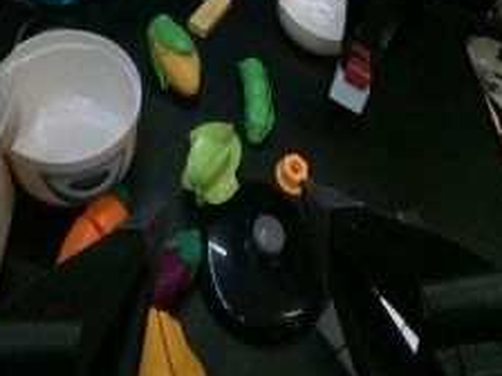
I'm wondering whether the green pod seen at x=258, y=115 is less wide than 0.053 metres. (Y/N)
Y
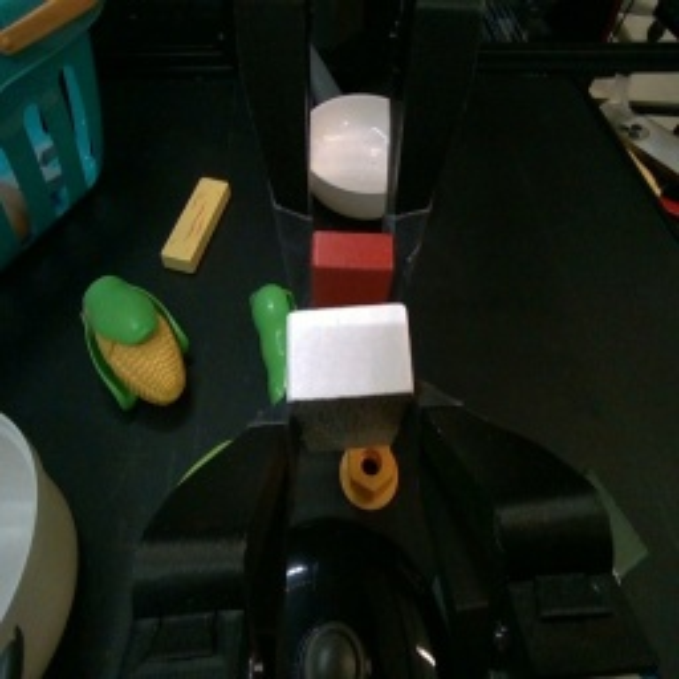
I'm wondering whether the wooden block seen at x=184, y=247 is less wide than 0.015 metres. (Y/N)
N
